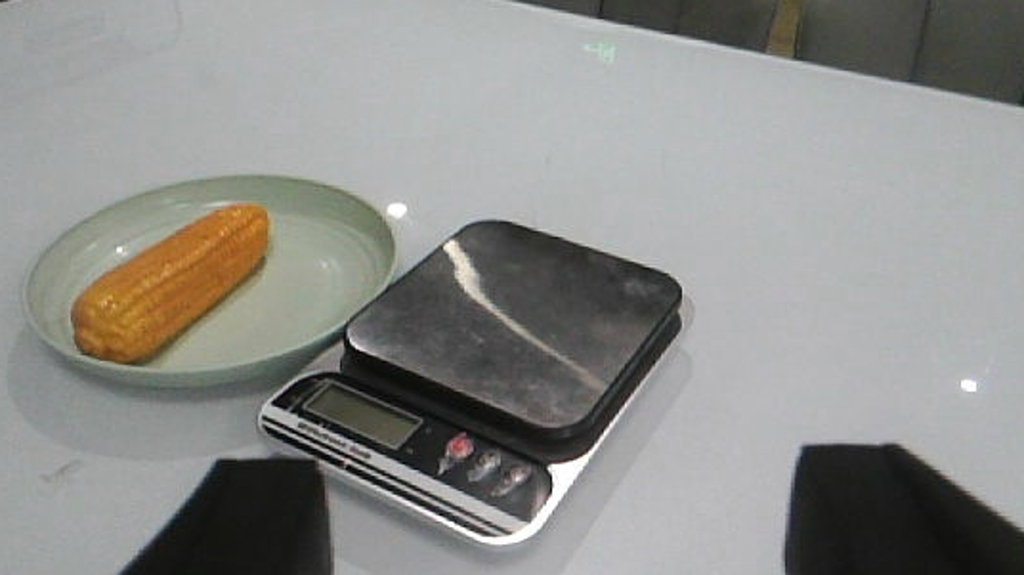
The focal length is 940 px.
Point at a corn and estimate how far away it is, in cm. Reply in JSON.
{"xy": [142, 304], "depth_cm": 47.2}
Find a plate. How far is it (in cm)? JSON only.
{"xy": [333, 253], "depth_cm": 57.3}
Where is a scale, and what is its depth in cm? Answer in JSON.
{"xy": [472, 390], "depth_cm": 42.7}
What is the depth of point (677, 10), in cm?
118.2
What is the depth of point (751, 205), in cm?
65.1
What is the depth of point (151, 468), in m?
0.433
